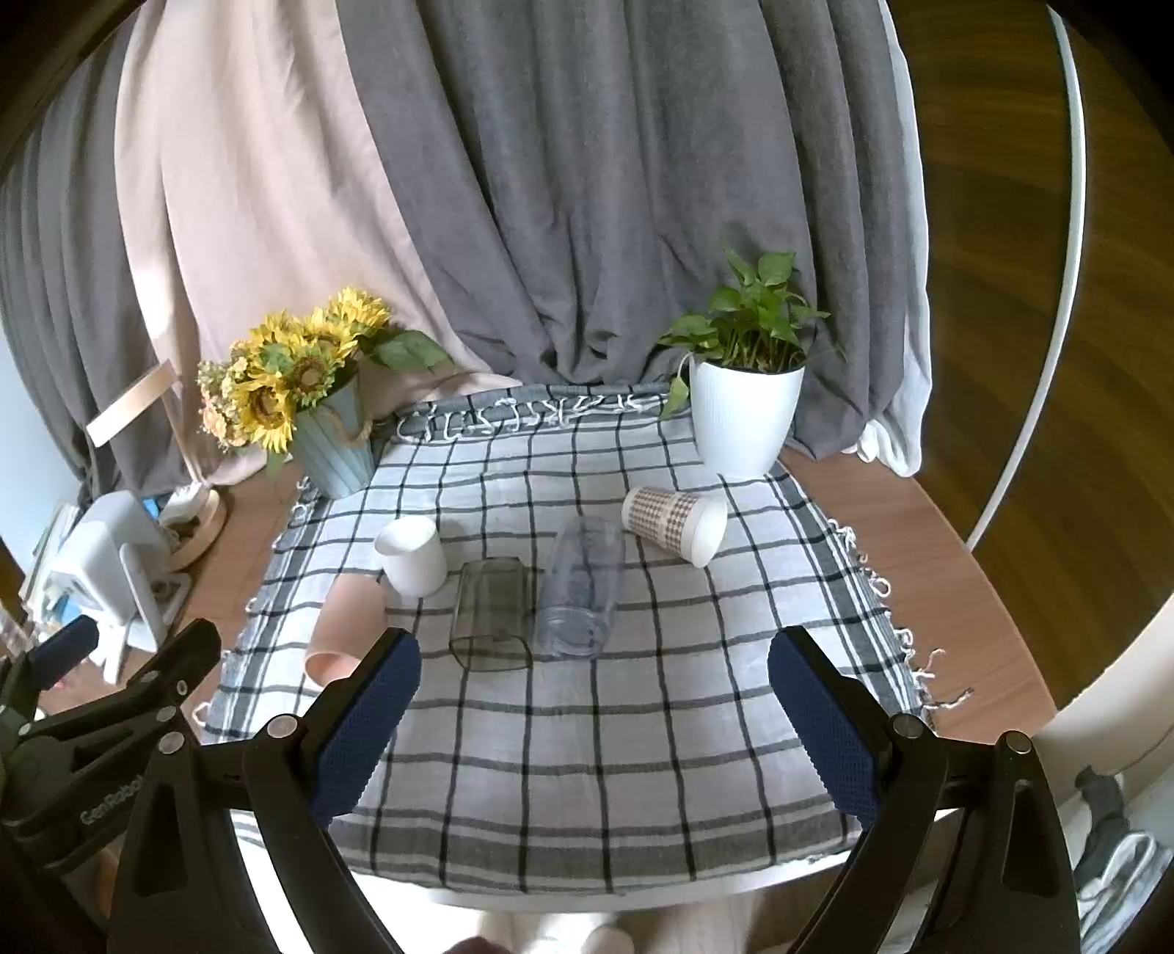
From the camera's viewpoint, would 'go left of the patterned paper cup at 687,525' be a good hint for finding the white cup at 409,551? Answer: Yes
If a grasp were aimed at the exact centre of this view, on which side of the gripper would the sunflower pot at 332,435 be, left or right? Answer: Left
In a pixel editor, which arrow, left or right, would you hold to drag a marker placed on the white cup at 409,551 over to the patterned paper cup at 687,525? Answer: Right
